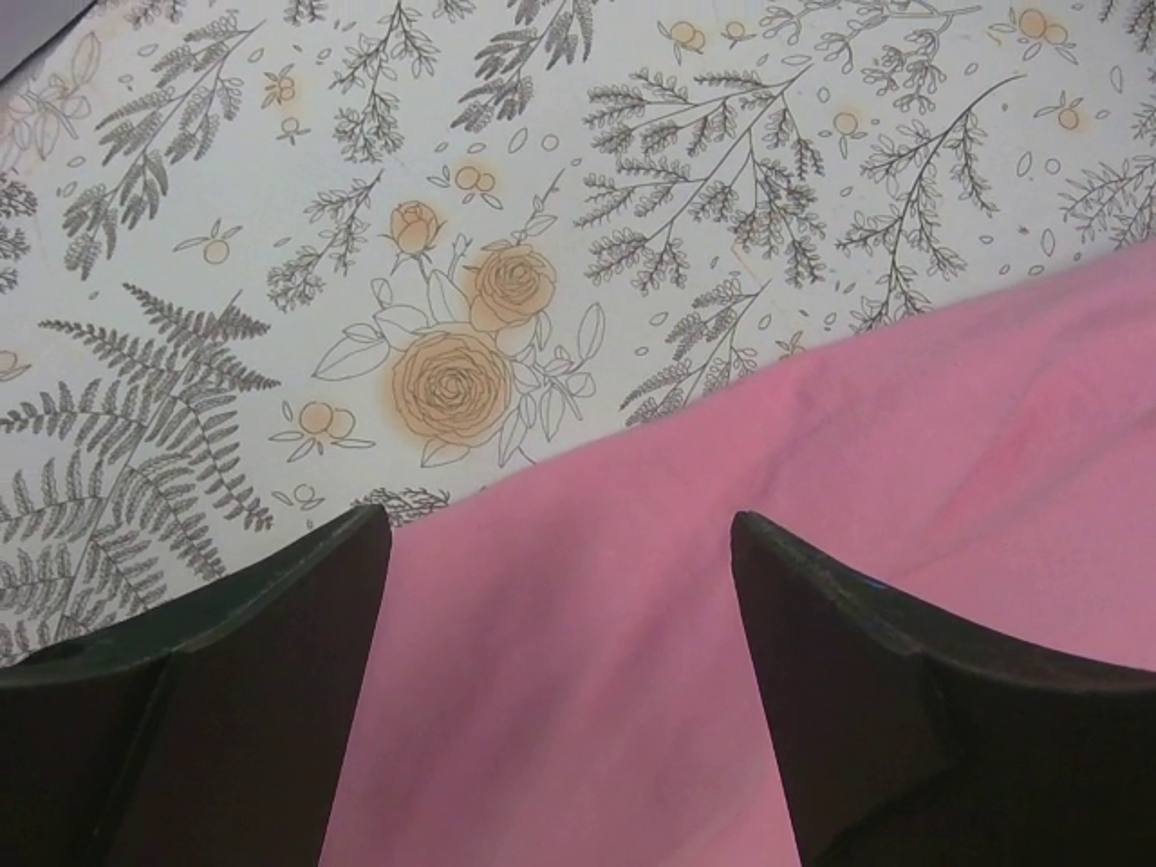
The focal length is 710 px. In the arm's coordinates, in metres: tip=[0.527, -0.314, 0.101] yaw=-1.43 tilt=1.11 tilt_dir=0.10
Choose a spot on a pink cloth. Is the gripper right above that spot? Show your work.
Pink cloth: pixel (560, 714)
Where the gripper would land: (540, 552)
Gap right in the image ≈ 0.007 m
Gap up in the image ≈ -0.048 m
Image right, in the arm's axes = (cos(yaw), sin(yaw)) = (cos(-1.43), sin(-1.43)) = (0.140, -0.990)
Image up, in the arm's axes = (-sin(yaw), cos(yaw)) = (0.990, 0.140)
Move = gap right * image right + gap up * image up = 0.007 * (0.140, -0.990) + (-0.048) * (0.990, 0.140) = (-0.047, -0.014) m
Goal = tip + move = (0.527, -0.314) + (-0.047, -0.014) = (0.480, -0.328) m
Length of the move = sqrt((-0.047)^2 + (-0.014)^2) = 0.049 m
Lined up (within 0.02 m)? 0.049 >= 0.02, so no
